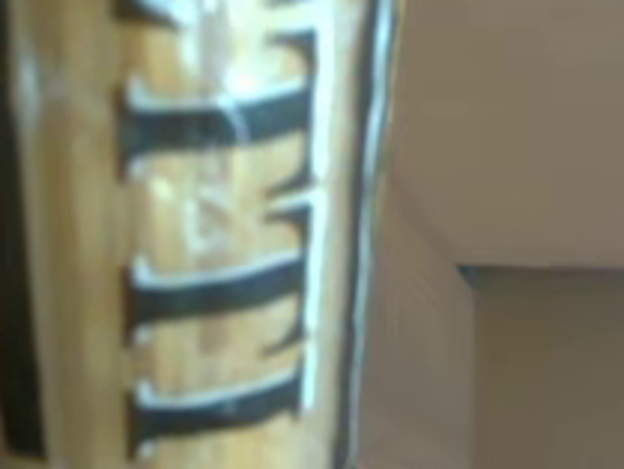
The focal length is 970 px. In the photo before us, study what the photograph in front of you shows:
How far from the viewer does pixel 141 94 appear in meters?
0.052

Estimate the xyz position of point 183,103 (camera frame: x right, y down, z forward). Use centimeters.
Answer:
(-0.7, -0.7, 5.2)

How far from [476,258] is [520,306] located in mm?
52

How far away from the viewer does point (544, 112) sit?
511 millimetres

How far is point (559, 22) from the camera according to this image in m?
0.427

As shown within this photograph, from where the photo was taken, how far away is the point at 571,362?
0.765 meters

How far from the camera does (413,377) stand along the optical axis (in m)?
0.608

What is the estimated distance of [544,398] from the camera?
767mm

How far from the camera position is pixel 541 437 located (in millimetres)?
763

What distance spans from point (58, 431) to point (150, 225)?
0.014m

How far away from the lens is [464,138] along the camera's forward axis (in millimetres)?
552

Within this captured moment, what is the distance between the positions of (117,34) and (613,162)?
545 millimetres

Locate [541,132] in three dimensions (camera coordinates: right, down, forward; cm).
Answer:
(11.9, -5.5, 53.5)

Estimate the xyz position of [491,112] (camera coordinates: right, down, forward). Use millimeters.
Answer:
(90, -64, 516)

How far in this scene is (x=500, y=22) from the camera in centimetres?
43.0
